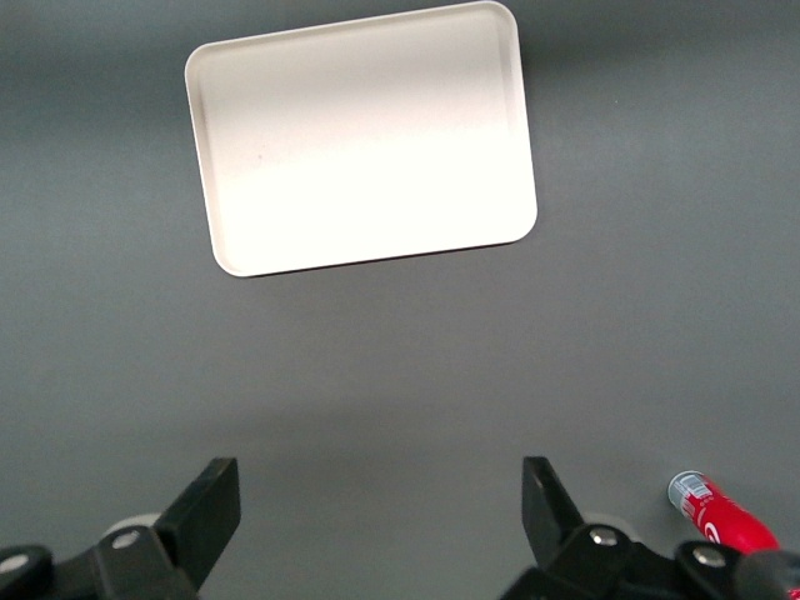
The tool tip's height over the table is 416 mm.
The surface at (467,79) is 0 mm above the table.
